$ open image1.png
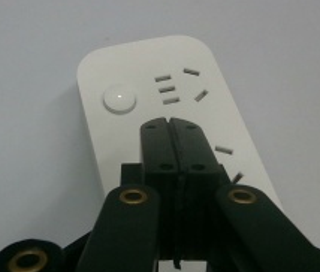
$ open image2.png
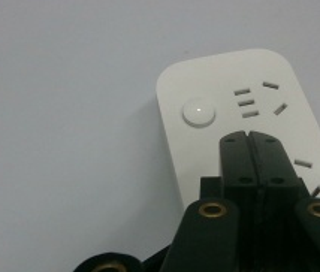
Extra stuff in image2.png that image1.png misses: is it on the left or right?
left
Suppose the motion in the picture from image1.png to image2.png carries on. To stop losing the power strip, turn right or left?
right
